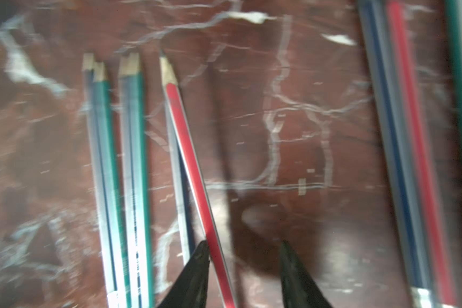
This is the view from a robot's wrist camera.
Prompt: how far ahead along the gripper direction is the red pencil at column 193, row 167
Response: 3.4 cm

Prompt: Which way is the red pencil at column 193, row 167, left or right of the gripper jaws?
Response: Left

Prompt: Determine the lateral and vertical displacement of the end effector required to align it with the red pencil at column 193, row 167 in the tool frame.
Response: Left by 3.2 cm, then up by 2.7 cm

